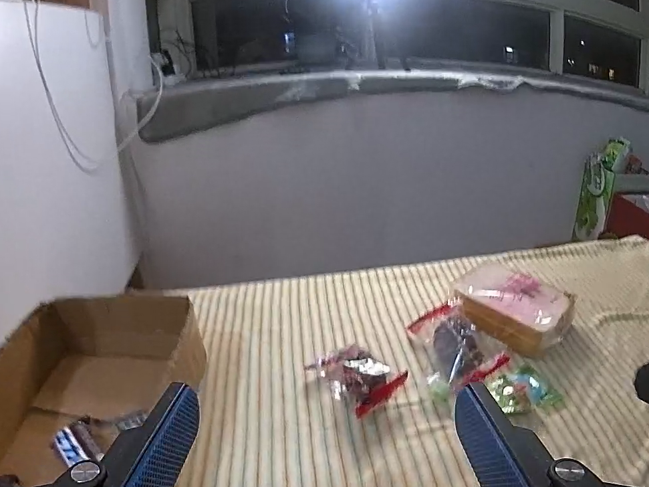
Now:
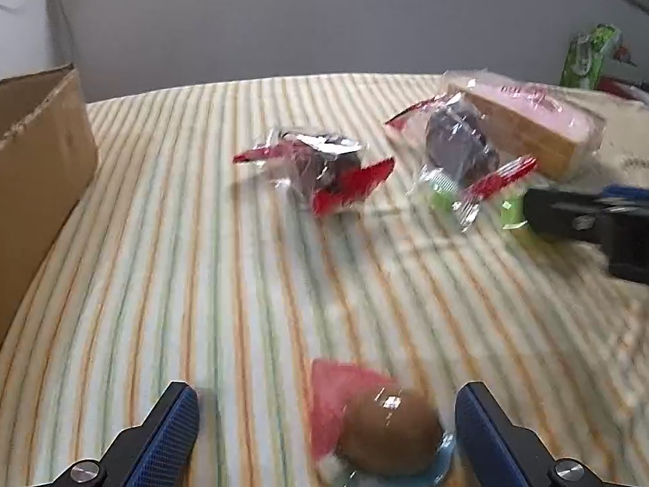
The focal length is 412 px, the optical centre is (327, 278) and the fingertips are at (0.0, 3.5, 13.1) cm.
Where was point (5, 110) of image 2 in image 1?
[130, 314]
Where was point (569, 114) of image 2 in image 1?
[543, 301]
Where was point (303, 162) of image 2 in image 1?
[350, 383]
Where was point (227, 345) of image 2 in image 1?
out of view
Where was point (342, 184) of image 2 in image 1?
[373, 396]
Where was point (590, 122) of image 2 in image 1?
[561, 305]
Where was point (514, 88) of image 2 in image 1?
[504, 283]
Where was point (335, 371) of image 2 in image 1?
out of view
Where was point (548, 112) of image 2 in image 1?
[528, 301]
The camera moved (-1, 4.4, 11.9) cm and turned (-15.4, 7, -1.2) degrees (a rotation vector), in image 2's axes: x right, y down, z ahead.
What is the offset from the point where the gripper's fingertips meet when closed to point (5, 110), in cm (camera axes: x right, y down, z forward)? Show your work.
In image 1: (130, 314)
Lens distortion: too large to triangulate
Depth by eye ≈ 17.6 cm
Right of the camera ≈ -19.5 cm
Down from the camera ≈ -10.1 cm
From the fingertips = (right, down, depth) − fingertips = (-19.5, -10.1, 17.6) − (0.0, 3.5, 13.1) = (-19.5, -13.6, 4.5) cm
Between the fingers? no
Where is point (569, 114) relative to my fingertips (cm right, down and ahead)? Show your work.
In image 1: (543, 301)
Lens distortion: too large to triangulate
Depth by eye ≈ 23.3 cm
Right of the camera ≈ 16.8 cm
Down from the camera ≈ -11.3 cm
From the fingertips = (right, down, depth) − fingertips = (16.8, -11.3, 23.3) − (0.0, 3.5, 13.1) = (16.8, -14.8, 10.2) cm
Between the fingers? no
